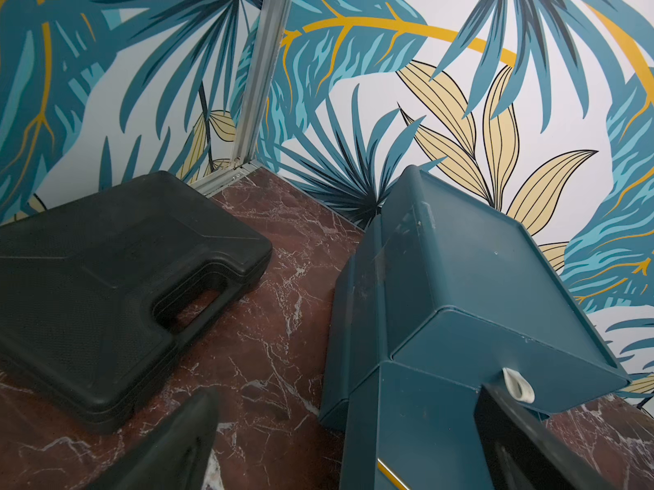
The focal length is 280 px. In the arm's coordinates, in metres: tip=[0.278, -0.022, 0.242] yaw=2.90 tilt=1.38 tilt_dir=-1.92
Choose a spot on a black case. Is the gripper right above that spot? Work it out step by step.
Black case: at (83, 276)
Going straight down, the gripper lands: below the picture
Offset right in the picture ≈ -0.168 m
Offset up in the picture ≈ 0.129 m
Picture right, in the arm's axes = (cos(yaw), sin(yaw)) = (cos(2.90), sin(2.90)) = (-0.971, 0.239)
Picture up, in the arm's axes = (-sin(yaw), cos(yaw)) = (-0.239, -0.971)
Move = offset right × picture right + offset up × picture up = -0.168 × (-0.971, 0.239) + 0.129 × (-0.239, -0.971) = (0.132, -0.165) m
New position = tip + move = (0.278, -0.022) + (0.132, -0.165) = (0.410, -0.187) m
Distance to move = √(0.132² + (-0.165)²) = 0.211 m
Lined up (within 0.02 m)? 0.211 ≥ 0.02, so no
